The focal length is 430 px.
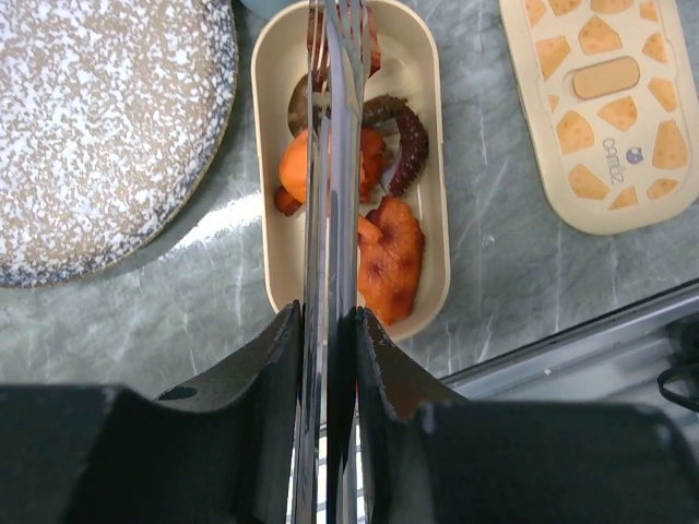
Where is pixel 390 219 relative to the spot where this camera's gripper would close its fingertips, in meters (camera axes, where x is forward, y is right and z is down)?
(0.105, 0.031, -0.044)

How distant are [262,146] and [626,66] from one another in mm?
226

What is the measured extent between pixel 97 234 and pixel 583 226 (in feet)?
1.01

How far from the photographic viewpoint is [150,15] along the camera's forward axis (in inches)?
10.48

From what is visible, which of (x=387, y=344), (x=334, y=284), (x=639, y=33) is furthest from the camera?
(x=639, y=33)

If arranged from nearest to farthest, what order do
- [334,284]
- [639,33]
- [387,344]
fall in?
[387,344] < [334,284] < [639,33]

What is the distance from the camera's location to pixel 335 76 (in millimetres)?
138

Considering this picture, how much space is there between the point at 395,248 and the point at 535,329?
0.364 feet

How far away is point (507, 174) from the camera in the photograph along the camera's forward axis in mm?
274

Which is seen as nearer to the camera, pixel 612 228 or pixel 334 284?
pixel 334 284

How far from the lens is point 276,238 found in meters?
0.25

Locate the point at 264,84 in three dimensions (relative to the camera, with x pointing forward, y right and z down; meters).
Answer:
(0.247, -0.048, -0.105)

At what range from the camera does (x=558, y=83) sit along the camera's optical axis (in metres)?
0.26

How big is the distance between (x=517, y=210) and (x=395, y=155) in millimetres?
88

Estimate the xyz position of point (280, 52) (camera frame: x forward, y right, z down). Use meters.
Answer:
(0.249, -0.040, -0.124)

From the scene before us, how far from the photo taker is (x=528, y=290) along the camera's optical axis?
0.910 ft

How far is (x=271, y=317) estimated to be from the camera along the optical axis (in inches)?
11.13

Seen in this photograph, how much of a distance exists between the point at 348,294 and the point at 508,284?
0.592 ft

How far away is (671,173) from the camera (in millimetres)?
262

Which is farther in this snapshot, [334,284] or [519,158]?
[519,158]

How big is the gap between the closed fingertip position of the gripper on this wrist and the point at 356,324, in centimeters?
2.0

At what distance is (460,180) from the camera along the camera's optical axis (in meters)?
0.28

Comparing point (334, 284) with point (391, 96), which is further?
point (391, 96)

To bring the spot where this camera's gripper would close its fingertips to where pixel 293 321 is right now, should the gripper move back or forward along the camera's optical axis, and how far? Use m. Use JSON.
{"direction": "back", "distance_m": 0.020}

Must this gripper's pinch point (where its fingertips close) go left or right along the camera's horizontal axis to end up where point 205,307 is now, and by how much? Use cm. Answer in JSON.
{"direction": "left", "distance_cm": 8.8}

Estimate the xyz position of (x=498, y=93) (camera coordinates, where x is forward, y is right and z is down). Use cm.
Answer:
(27.1, 9.6, -11.0)
